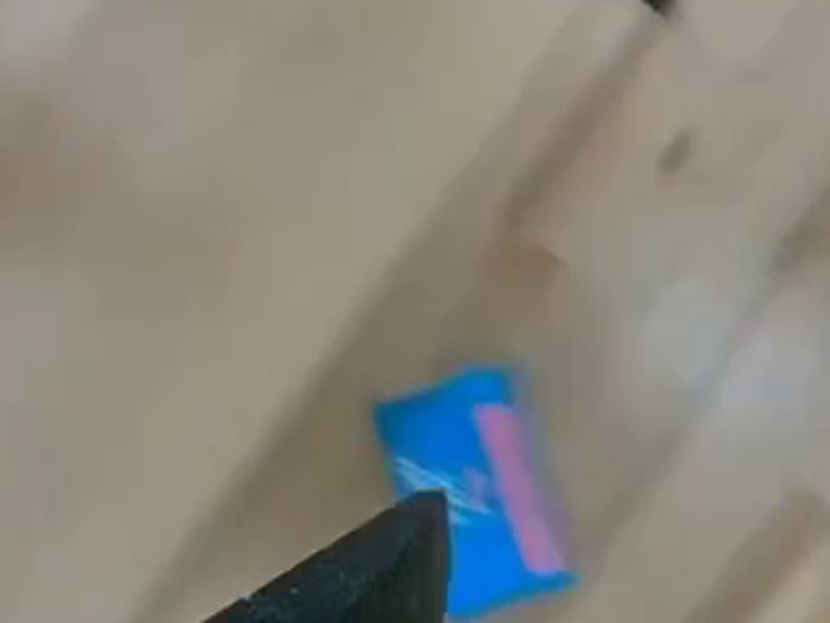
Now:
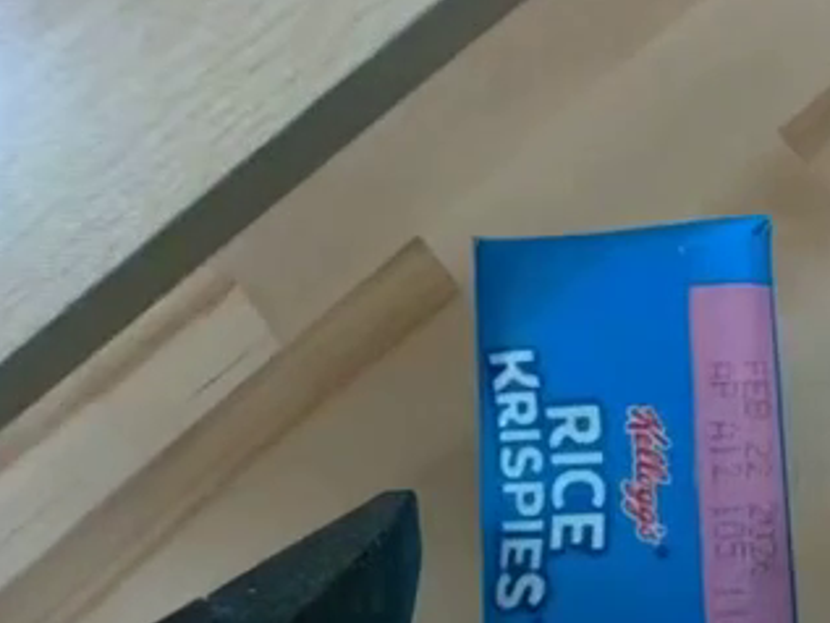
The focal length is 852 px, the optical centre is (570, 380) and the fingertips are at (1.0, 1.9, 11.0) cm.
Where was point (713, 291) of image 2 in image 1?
[487, 411]
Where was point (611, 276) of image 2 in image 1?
[438, 413]
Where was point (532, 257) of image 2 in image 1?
[401, 409]
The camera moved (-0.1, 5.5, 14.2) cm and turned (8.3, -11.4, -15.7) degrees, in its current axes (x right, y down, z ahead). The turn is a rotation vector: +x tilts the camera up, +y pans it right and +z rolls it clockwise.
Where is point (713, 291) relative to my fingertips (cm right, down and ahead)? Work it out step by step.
Same point in image 1: (487, 411)
Lens distortion: small
With the camera's turn undone = (487, 411) rotated by (-8.3, 11.4, 15.7) degrees = (633, 534)
Disparity in y = 534 - 291 = 243 px
Pixels from centre = 534 - 380 = 154 px
Depth = (focal length × move down - pixels from centre × move ahead) / disparity = (852 × 5.5 - 154 × 14.2) / 243 = (4686 - 2186.8) / 243 = 2499.2 / 243 = 10.3 cm
Right of the camera = (x - centre x) × depth / focal length = (713 - 570) × 10.3 / 852 = 1.7 cm
Down from the camera = (y - centre y) × depth / focal length = (291 - 380) × 10.3 / 852 = -1.1 cm
Offset = (right, down, depth) - fingertips = (1.7, -1.1, 10.3) - (1.0, 1.9, 11.0) = (0.7, -3.0, -0.7) cm
Between the fingers? no
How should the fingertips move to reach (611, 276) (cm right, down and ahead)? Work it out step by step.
Same point in image 1: (438, 413)
Lens distortion: small
With the camera's turn undone = (438, 413) rotated by (-8.3, 11.4, 15.7) degrees = (585, 522)
Disparity in y = 522 - 276 = 246 px
Pixels from centre = 522 - 380 = 142 px
Depth = (focal length × move down - pixels from centre × move ahead) / disparity = (852 × 5.5 - 142 × 14.2) / 246 = (4686 - 2016.4) / 246 = 2669.6 / 246 = 10.9 cm
Right of the camera = (x - centre x) × depth / focal length = (611 - 570) × 10.9 / 852 = 0.5 cm
Down from the camera = (y - centre y) × depth / focal length = (276 - 380) × 10.9 / 852 = -1.3 cm
Offset = (right, down, depth) - fingertips = (0.5, -1.3, 10.9) - (1.0, 1.9, 11.0) = (-0.5, -3.2, -0.1) cm
Between the fingers? no
